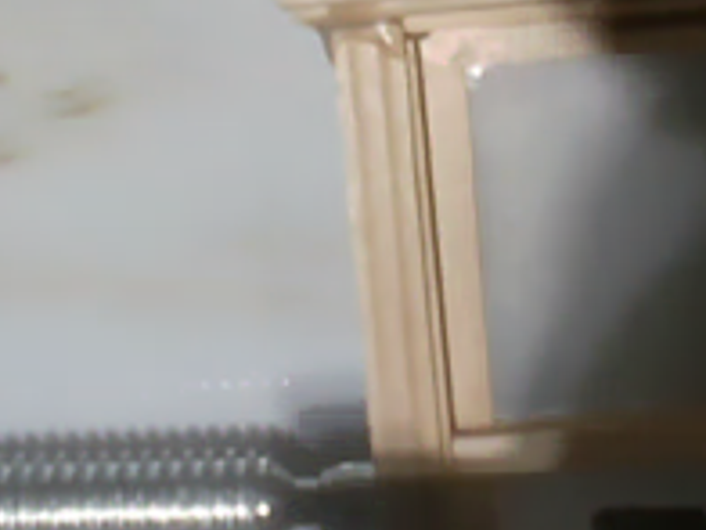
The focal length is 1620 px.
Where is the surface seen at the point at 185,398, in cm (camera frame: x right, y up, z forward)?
(-2.5, -2.0, 24.2)

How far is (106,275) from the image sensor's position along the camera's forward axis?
23.8cm

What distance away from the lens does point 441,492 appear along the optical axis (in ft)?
0.719

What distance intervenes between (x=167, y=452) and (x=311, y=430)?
22mm

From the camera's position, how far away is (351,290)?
0.236m

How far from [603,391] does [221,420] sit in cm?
5.7

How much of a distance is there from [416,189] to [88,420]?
0.066 meters

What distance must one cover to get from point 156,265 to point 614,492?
0.238 feet

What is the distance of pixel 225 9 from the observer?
0.743 ft

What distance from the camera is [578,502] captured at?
22.3cm

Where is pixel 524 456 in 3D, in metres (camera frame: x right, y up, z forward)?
(0.023, -0.026, 0.220)

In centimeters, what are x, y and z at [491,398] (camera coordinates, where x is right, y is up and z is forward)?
(1.9, -1.8, 22.3)

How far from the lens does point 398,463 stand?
0.217 m

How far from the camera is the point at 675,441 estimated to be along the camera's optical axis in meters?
0.220

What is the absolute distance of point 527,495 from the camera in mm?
223

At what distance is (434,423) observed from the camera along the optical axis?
0.710ft

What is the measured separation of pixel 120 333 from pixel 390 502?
0.050 metres
